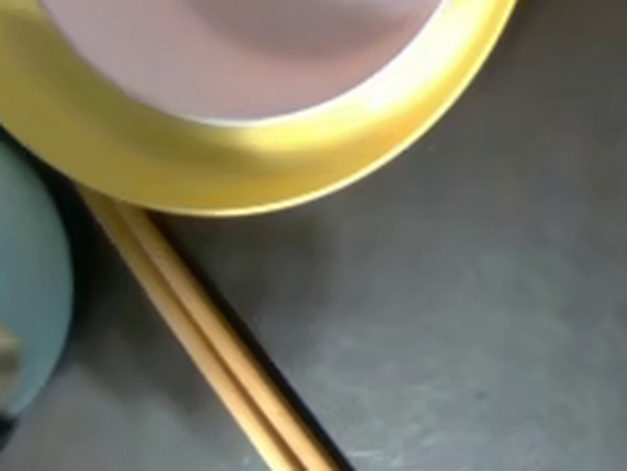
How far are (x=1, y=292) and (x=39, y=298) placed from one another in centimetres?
1.9

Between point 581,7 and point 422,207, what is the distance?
72 millimetres

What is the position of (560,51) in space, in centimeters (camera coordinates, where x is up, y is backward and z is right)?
(5.0, -25.5, 6.8)

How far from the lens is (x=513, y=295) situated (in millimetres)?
269

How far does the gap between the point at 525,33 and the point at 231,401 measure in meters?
0.142

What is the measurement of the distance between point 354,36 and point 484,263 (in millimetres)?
74

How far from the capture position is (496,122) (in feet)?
0.866

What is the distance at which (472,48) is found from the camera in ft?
0.814

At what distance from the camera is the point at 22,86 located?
0.294 metres

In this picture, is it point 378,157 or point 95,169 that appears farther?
point 95,169

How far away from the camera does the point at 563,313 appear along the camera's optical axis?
26.4cm

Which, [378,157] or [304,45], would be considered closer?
[378,157]

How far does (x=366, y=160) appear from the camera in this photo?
0.258m

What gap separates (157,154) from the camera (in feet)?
0.944

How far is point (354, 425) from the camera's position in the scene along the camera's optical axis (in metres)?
0.292

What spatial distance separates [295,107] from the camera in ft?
0.877

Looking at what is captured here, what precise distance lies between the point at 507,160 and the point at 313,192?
55mm

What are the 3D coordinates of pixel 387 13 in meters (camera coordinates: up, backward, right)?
(0.062, -0.267, 0.021)

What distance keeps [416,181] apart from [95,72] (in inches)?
3.92

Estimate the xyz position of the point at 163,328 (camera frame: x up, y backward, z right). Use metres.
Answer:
(-0.029, -0.311, -0.045)
